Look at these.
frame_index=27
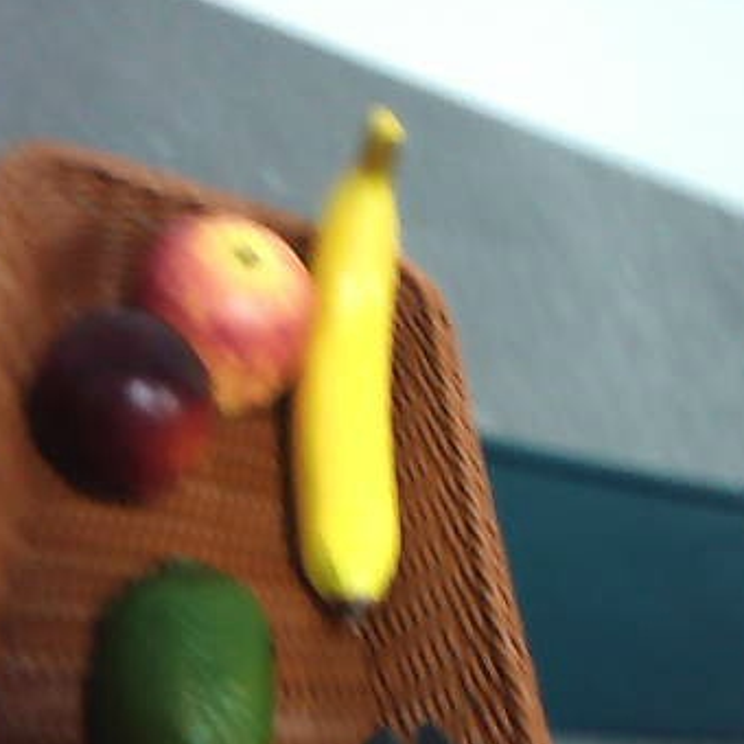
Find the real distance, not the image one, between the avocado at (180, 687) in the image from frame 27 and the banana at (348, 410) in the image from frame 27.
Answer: ~15.0cm
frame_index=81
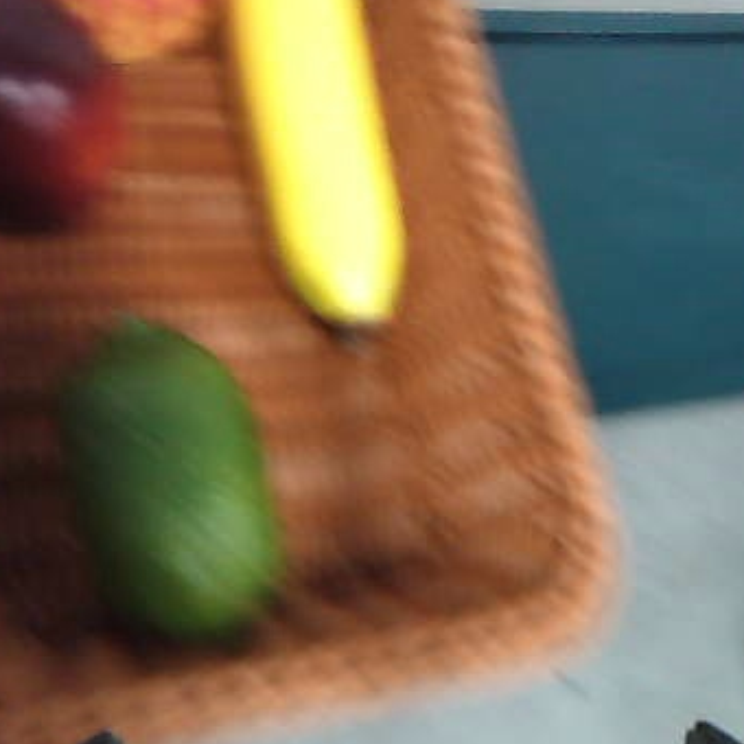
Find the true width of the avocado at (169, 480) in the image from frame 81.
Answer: The avocado at (169, 480) in the image from frame 81: about 4.8cm.
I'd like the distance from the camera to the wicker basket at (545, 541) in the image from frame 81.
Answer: It's roughly 27.9cm from the lens.
